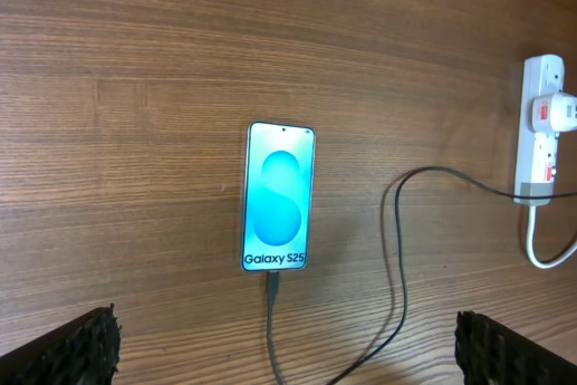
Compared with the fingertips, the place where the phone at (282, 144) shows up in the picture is higher.
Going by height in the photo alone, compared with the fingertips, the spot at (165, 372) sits lower.
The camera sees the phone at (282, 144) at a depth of 14 inches.
